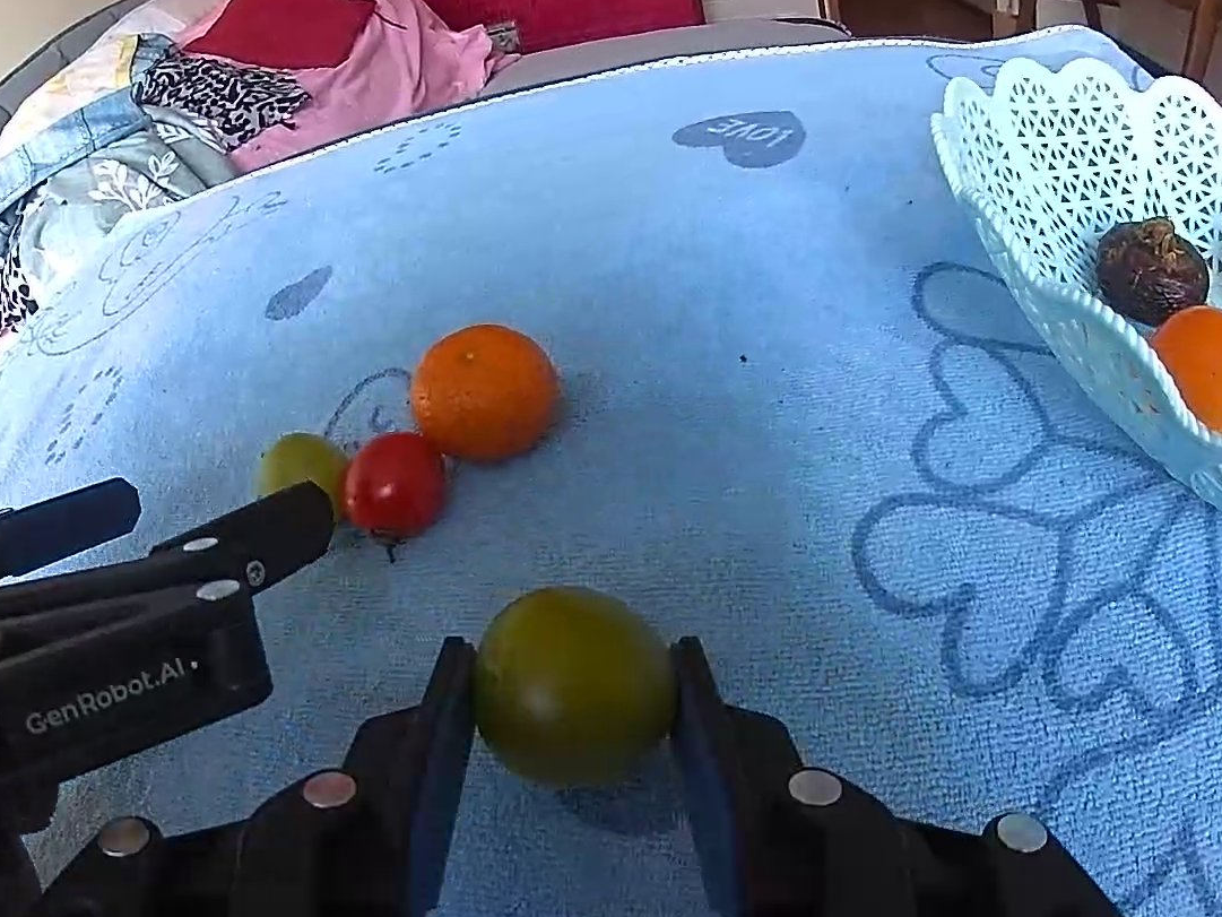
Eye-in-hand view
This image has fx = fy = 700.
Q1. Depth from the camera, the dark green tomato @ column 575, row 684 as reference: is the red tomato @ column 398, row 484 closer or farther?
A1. farther

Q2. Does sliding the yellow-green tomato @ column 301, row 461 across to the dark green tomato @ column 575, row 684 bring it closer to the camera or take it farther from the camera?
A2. closer

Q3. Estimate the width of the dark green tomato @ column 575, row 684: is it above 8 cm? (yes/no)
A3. no

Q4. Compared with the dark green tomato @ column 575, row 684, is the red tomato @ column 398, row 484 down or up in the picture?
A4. up

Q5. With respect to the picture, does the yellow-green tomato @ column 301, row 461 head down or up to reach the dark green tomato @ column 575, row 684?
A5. down

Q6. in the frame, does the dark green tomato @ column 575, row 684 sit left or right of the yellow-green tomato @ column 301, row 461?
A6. right

